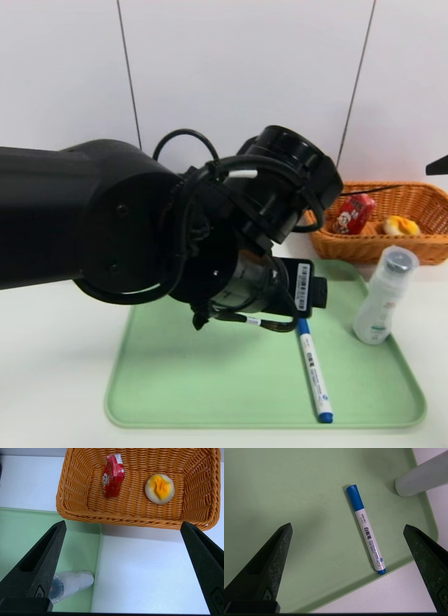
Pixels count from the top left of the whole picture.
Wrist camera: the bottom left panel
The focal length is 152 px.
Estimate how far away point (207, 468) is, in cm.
28.4
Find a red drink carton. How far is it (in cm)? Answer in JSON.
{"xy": [112, 475], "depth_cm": 27.3}
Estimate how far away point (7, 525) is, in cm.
39.4
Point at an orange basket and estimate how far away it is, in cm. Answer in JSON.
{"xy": [76, 494], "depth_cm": 33.6}
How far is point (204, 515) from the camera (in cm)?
26.5
